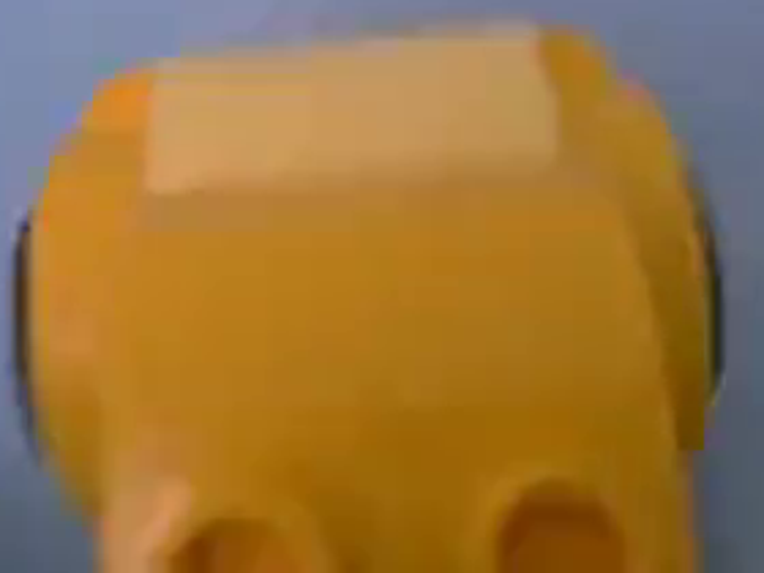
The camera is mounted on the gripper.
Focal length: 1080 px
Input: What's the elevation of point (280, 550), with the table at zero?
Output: 5.9 centimeters
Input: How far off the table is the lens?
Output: 12.5 centimeters
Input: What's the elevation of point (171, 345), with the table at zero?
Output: 5.7 centimeters
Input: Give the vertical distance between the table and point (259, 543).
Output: 5.8 centimeters
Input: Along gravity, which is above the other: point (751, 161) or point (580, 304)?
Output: point (580, 304)
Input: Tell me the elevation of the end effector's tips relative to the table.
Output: 2.5 centimeters
